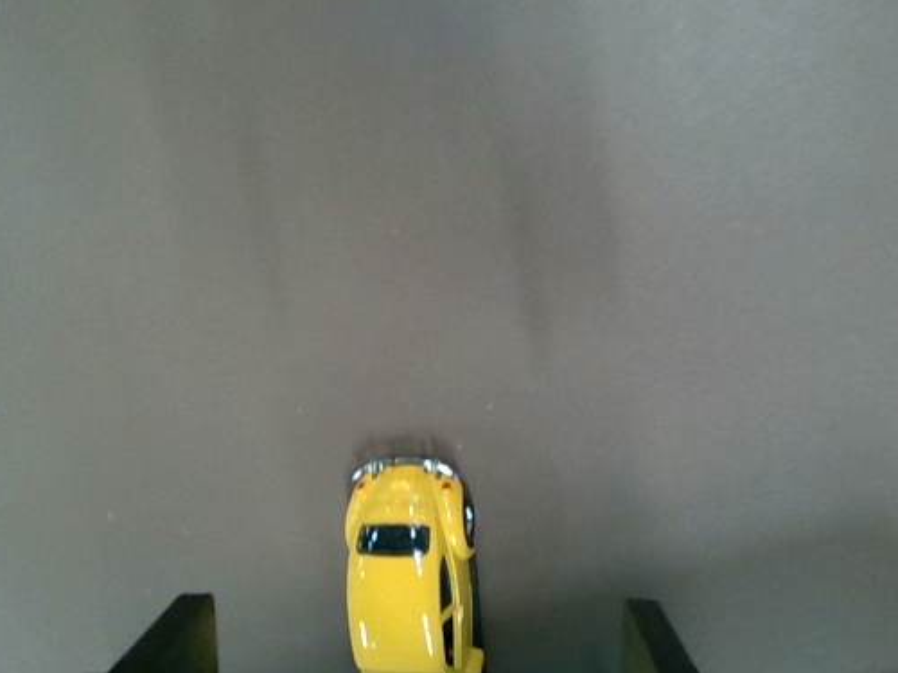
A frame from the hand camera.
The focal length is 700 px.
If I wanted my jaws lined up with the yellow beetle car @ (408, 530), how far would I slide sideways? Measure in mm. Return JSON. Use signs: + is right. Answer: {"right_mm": -11}
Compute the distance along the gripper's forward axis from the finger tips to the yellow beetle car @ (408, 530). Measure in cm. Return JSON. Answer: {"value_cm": 8.3}
